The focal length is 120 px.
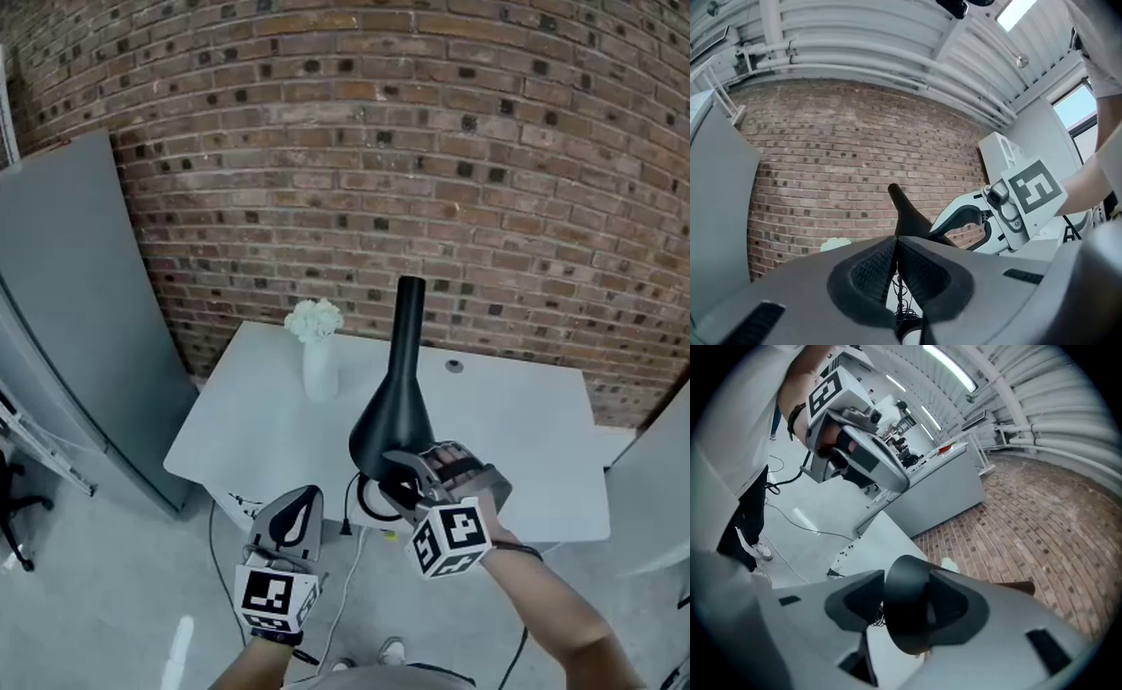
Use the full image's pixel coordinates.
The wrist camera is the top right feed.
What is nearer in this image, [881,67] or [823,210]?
[823,210]

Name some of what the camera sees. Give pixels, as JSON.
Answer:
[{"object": "lamp", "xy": [909, 214]}]

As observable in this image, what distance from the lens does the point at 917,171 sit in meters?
0.968

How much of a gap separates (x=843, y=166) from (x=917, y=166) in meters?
0.577

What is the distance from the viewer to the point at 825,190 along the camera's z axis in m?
0.652

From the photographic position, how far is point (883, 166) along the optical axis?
86.7 cm

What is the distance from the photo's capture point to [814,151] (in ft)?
2.296

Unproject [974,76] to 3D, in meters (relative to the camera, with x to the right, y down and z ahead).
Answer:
(1.062, -1.454, 1.438)

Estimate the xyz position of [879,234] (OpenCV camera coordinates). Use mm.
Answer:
(-167, 393, 693)

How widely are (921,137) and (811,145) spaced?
0.936m

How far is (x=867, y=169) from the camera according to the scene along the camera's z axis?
0.812 m

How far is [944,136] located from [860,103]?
0.923m

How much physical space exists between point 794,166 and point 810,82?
0.988 m

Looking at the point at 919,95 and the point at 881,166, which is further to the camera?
the point at 919,95

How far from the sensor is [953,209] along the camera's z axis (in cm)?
18.8

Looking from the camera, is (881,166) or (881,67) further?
(881,67)

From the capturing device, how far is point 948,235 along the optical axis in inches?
34.31

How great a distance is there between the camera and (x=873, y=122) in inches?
38.44
